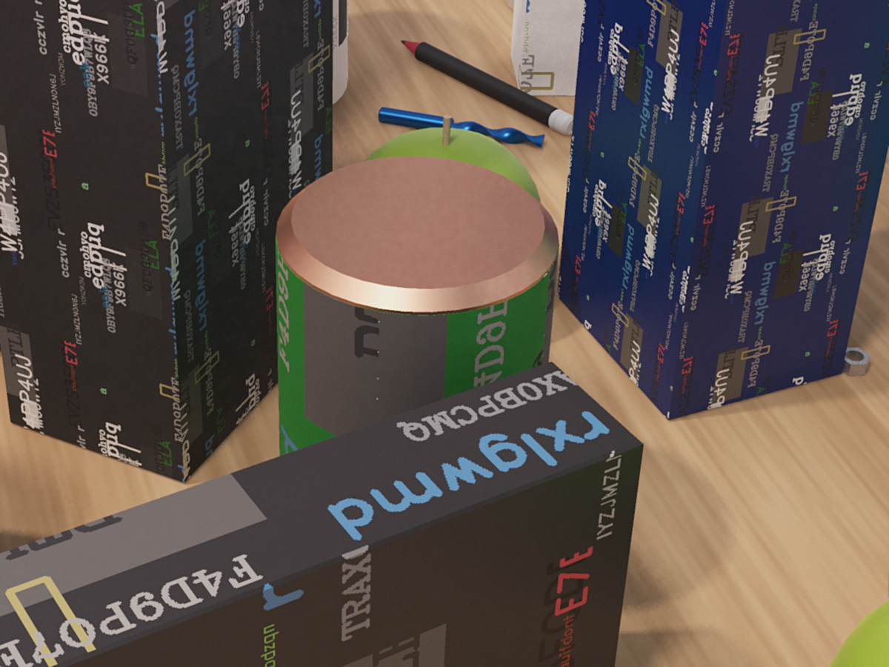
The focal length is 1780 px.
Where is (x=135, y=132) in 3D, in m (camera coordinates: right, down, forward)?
(-0.083, -0.054, 0.476)

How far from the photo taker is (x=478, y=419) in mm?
417

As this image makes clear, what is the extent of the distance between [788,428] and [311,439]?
7.08 inches

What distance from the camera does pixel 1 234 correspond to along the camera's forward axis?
51.8 centimetres

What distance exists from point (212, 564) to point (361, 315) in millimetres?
89

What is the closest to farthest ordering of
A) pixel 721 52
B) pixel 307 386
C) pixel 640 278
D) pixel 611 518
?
pixel 611 518, pixel 307 386, pixel 721 52, pixel 640 278

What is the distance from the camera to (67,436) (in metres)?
0.553

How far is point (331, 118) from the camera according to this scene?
0.566 meters

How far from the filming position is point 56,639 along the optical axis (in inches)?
13.91

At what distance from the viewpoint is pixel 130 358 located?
522 millimetres

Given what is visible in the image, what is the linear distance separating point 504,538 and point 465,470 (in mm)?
18

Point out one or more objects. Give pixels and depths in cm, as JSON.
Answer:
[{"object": "pen", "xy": [492, 87], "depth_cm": 75.0}]

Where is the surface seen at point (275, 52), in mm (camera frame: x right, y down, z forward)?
(-49, -82, 518)

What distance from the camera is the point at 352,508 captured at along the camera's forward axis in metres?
0.389

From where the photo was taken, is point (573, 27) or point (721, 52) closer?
point (721, 52)

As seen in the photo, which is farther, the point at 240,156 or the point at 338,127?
the point at 338,127

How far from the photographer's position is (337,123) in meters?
0.732

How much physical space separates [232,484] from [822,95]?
231 millimetres
